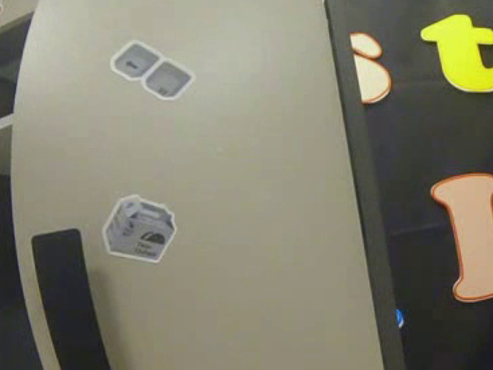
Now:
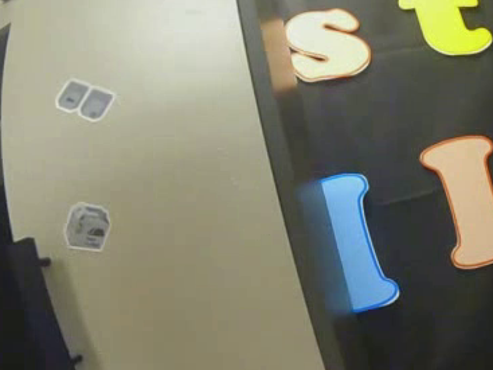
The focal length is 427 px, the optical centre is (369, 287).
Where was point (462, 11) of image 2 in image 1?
[481, 48]
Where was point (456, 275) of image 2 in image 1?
[456, 307]
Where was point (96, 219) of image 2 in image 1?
[154, 221]
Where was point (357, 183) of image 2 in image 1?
hidden
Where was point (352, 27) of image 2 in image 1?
[375, 54]
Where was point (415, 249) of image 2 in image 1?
[419, 281]
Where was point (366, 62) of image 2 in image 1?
[385, 91]
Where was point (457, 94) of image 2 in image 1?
[470, 131]
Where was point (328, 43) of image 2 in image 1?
hidden
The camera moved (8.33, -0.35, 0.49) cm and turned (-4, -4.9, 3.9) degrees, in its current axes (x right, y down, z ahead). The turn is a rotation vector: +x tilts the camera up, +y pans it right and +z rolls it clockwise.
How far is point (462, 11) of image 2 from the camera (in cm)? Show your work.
In image 1: (481, 48)
Lens distortion: too large to triangulate
Estimated depth ≈ 83.4 cm
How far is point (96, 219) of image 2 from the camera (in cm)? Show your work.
In image 1: (154, 221)
Lens distortion: too large to triangulate
Estimated depth ≈ 28.3 cm
